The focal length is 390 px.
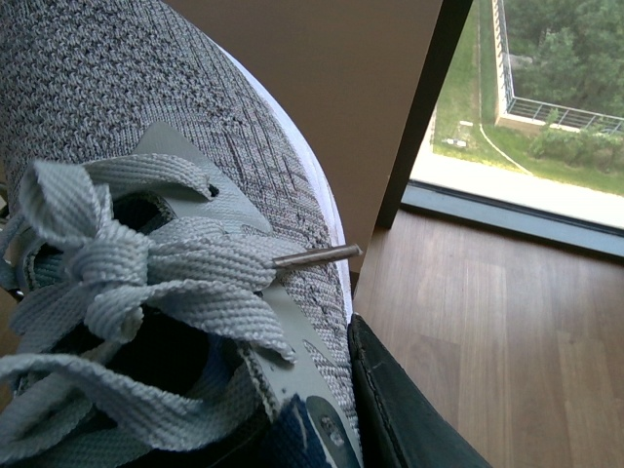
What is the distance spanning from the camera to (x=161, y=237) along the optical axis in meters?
0.070

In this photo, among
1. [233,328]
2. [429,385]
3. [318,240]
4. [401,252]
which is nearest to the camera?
[233,328]

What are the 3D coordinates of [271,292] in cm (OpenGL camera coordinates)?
(-0.8, -1.0, -7.5)

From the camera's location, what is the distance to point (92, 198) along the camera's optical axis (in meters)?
0.068

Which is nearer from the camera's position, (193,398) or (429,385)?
(193,398)

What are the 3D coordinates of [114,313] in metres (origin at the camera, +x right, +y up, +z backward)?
(-0.032, -0.012, -0.062)

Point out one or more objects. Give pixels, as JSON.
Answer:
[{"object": "window", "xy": [526, 88]}]

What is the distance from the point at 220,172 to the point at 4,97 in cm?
6.4

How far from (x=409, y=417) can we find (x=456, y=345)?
720mm

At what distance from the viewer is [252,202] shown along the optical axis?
94mm

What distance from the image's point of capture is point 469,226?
0.902 m

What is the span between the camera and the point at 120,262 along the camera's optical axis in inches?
2.53

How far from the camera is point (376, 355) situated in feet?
0.263

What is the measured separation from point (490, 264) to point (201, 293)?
0.877 m

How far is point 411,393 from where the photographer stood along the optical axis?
70mm

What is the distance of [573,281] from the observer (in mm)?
835

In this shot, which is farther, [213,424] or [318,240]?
[318,240]

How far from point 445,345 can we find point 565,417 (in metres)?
0.223
